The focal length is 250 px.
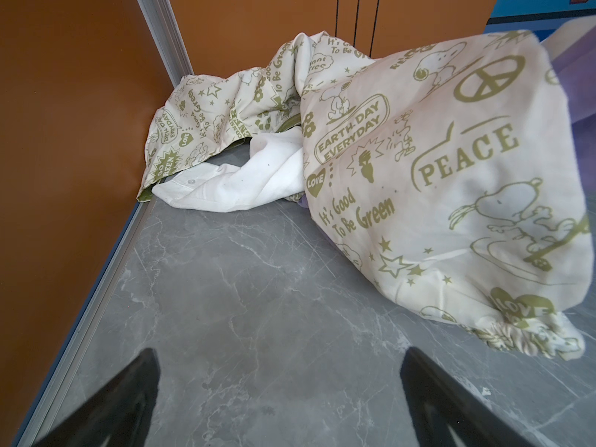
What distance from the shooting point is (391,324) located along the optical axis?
26.2 centimetres

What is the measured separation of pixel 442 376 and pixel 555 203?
0.114 m

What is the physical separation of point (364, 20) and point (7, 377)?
70.8cm

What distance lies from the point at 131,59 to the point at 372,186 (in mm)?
471

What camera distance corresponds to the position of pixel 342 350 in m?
0.250

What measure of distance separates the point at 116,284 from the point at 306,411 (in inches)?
10.34

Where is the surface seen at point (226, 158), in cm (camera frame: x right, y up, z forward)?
(-12.2, 10.3, 41.1)

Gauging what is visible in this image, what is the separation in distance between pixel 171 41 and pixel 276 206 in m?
0.427

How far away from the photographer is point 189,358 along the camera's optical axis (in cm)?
25.2

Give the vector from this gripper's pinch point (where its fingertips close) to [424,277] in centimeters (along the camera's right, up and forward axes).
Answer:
(10.2, 1.1, 10.3)

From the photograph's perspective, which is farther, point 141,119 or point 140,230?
point 141,119

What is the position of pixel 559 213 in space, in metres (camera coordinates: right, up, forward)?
(0.131, 0.005, 0.134)

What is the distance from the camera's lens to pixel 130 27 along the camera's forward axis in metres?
0.407

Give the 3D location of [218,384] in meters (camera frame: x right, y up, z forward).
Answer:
(-0.077, -0.145, 0.238)

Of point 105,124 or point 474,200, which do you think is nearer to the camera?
point 474,200

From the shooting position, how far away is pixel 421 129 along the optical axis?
17.3cm

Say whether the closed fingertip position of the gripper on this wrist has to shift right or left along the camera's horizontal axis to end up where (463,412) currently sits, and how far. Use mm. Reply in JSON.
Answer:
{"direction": "right", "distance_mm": 49}

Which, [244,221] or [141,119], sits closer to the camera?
[244,221]

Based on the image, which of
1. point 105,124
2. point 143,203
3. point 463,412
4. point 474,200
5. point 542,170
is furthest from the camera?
point 143,203

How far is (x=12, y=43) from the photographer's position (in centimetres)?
23.7

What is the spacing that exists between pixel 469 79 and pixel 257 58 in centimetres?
50.0

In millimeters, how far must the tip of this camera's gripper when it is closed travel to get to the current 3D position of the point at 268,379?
171

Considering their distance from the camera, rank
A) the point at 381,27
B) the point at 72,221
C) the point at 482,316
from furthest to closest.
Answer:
1. the point at 381,27
2. the point at 72,221
3. the point at 482,316

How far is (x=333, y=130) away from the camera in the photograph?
0.820 feet

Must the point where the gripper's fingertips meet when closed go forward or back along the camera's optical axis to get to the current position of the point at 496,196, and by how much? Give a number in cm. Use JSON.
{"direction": "forward", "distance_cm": 5.3}

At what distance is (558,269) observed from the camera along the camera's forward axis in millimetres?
145

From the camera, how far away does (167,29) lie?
1.576 feet
